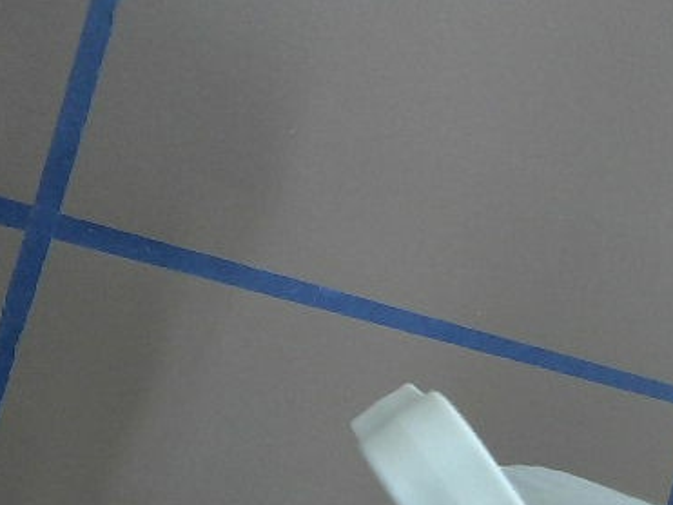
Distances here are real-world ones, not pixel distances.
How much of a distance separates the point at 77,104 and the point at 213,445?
0.151m

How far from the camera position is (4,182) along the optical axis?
30.7cm

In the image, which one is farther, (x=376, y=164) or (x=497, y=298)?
(x=497, y=298)

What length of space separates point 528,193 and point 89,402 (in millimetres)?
226

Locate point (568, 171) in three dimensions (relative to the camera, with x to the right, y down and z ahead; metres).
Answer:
(0.117, -0.041, 0.423)

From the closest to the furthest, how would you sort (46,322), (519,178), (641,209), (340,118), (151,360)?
1. (46,322)
2. (151,360)
3. (340,118)
4. (519,178)
5. (641,209)

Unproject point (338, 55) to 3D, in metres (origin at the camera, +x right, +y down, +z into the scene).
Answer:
(0.001, -0.083, 0.358)

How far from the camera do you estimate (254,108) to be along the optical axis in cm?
34.5

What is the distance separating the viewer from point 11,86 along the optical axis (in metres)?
0.303

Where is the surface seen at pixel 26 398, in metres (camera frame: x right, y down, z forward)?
(-0.118, 0.056, 0.321)

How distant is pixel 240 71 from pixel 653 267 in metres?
0.257

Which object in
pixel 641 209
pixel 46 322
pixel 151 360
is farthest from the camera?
pixel 641 209

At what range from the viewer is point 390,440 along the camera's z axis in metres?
0.163

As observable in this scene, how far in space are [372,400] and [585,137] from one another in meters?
0.170

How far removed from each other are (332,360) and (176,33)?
0.155 m

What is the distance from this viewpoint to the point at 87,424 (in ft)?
1.092

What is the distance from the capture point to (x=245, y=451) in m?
0.366

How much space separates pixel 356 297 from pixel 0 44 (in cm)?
17.7

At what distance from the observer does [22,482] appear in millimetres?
325

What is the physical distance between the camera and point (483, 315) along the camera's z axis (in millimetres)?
413

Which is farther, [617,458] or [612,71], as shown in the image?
[617,458]

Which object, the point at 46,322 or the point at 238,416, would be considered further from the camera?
the point at 238,416

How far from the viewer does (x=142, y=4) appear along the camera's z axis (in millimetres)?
319
